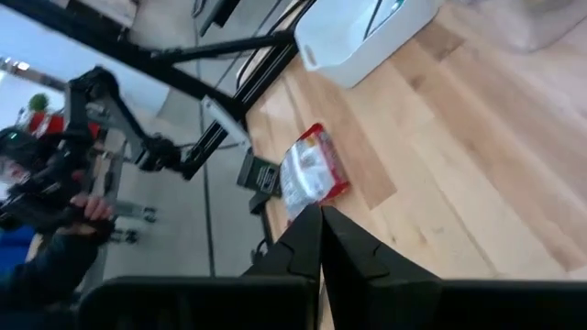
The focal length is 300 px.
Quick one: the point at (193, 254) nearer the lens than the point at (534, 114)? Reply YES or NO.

NO

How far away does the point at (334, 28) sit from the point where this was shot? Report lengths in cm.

Approximately 52.5 cm

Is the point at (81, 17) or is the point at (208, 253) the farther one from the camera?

The point at (208, 253)

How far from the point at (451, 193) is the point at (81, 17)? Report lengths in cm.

Approximately 63.2 cm

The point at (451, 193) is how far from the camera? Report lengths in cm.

Approximately 32.5 cm

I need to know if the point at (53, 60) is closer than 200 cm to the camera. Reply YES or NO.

NO

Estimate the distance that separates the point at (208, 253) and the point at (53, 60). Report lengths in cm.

Approximately 294.5 cm

